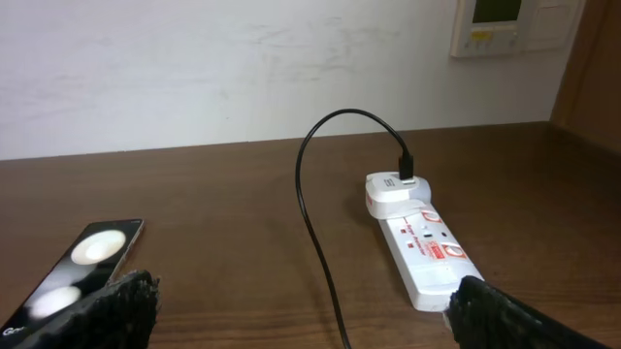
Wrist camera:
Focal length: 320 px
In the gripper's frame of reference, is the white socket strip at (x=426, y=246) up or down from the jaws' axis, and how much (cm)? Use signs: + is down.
12.4
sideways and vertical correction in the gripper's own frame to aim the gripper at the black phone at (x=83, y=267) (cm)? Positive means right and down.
[-24.1, 15.9]
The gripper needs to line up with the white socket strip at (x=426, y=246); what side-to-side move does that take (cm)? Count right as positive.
11.7
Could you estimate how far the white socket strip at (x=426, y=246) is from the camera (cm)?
31.2
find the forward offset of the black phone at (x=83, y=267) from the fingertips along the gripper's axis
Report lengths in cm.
18.9
